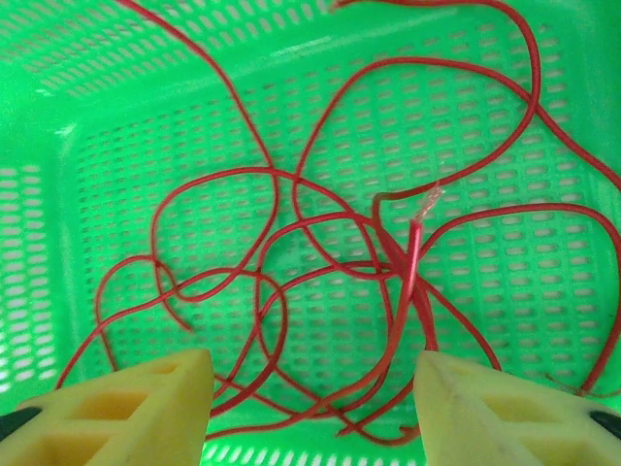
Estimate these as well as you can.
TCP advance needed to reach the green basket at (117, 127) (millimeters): 165
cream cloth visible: false
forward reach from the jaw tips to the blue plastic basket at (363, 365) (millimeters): no blue plastic basket in this image
